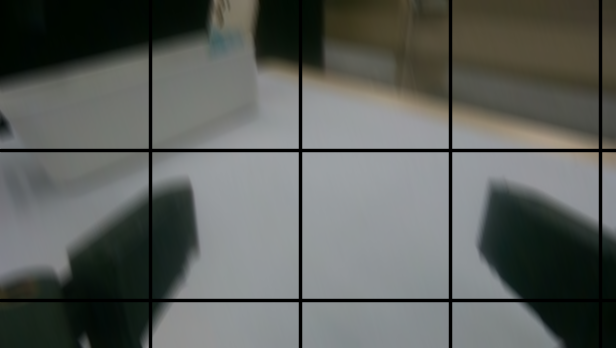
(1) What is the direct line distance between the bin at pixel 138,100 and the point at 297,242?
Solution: Close to 23.1 cm.
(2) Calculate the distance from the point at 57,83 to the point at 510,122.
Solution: About 56.7 cm.
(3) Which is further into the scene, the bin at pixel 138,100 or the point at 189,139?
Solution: That would be the point at 189,139.
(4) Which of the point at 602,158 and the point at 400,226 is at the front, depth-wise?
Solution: It's the point at 400,226.
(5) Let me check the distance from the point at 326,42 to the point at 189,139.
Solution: Straight line: 190.5 cm.
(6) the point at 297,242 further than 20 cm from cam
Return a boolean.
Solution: True
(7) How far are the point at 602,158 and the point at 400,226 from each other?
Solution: It's about 27.7 cm.
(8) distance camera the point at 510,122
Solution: Somewhere near 43.0 cm.
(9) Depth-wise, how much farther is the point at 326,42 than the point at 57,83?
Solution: 173.6 cm farther.
